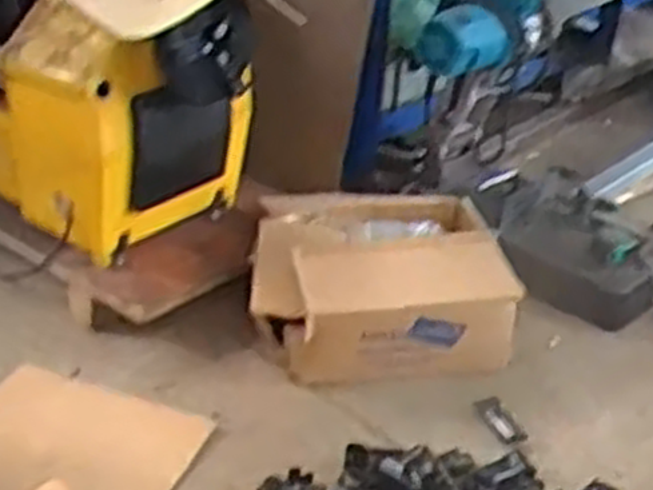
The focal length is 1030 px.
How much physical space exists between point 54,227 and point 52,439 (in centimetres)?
42.0

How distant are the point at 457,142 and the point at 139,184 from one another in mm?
604

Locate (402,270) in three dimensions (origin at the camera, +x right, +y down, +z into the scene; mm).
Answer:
(108, 36, 1461)

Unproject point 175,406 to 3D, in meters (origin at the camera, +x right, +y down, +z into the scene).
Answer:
(-0.202, 0.216, 1.382)

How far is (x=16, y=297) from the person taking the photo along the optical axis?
159.9 centimetres

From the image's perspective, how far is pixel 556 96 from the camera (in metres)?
2.465

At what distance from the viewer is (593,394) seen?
1486mm

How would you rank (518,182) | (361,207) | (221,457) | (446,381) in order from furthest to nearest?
1. (518,182)
2. (361,207)
3. (446,381)
4. (221,457)

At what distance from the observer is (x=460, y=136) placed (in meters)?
1.880

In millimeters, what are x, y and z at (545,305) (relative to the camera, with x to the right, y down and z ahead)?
(345, 94, 1624)

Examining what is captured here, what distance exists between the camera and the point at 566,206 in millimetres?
1829

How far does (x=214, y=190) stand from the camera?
5.460ft

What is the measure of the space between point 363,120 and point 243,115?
0.511m

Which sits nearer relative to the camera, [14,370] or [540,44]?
[14,370]

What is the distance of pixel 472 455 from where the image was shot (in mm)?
1334

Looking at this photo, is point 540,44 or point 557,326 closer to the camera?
point 557,326

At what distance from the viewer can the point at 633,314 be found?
5.340ft

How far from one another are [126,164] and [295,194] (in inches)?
13.41

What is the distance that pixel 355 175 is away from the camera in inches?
84.02

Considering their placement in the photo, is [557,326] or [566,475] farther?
[557,326]

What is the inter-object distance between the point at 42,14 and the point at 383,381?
0.751 meters

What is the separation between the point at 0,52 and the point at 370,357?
73.0cm

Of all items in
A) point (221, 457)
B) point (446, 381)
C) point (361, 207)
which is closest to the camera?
point (221, 457)
